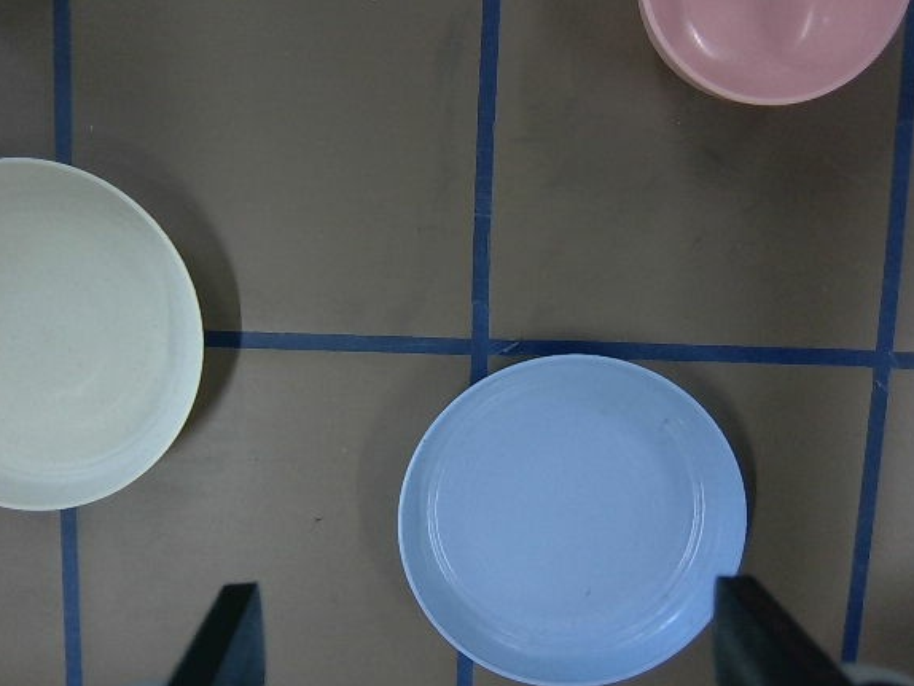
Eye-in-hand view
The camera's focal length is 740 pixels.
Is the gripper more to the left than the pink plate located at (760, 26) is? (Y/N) Y
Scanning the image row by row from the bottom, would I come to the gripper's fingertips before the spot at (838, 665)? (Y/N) N.
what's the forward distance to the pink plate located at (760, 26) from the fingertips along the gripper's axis 271 mm in the pointing direction.
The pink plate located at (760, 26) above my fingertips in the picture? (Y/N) Y.
